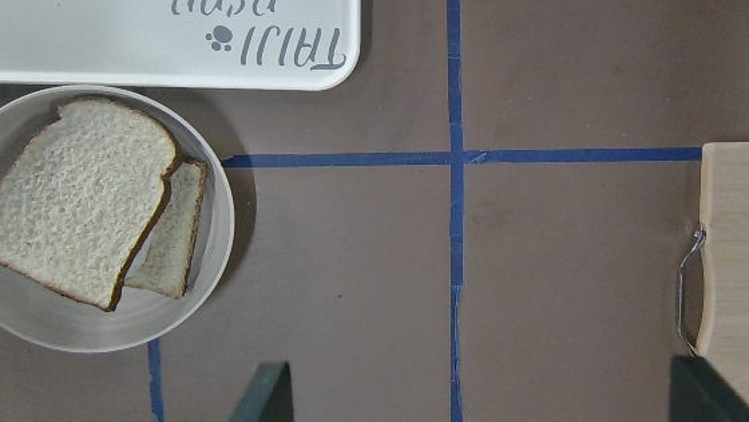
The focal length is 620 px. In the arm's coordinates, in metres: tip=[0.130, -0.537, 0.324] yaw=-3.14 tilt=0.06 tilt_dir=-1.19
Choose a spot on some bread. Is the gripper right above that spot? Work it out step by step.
Bread: at (84, 194)
Where the gripper would land: (457, 207)
Offset right in the picture: about -0.280 m
Offset up in the picture: about 0.017 m
Picture right, in the arm's axes = (cos(yaw), sin(yaw)) = (cos(-3.14), sin(-3.14)) = (-1.000, -0.002)
Picture up, in the arm's axes = (-sin(yaw), cos(yaw)) = (0.002, -1.000)
Move = offset right * picture right + offset up * picture up = -0.280 * (-1.000, -0.002) + 0.017 * (0.002, -1.000) = (0.280, -0.016) m
Goal = tip + move = (0.130, -0.537) + (0.280, -0.016) = (0.410, -0.553) m
Distance to move = sqrt(0.280^2 + (-0.016)^2) = 0.280 m
Lined up (within 0.02 m)? 0.280 >= 0.02, so no
